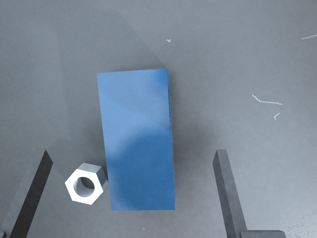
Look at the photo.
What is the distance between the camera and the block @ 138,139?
Approx. 11.2 centimetres
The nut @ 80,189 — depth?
Approx. 13.6 centimetres
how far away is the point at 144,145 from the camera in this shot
Approx. 11.2 centimetres
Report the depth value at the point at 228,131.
Approx. 12.7 centimetres
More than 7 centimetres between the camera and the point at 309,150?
Yes
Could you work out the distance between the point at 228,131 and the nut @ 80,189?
Approx. 9.1 centimetres
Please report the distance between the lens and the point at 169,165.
Approx. 11.3 centimetres
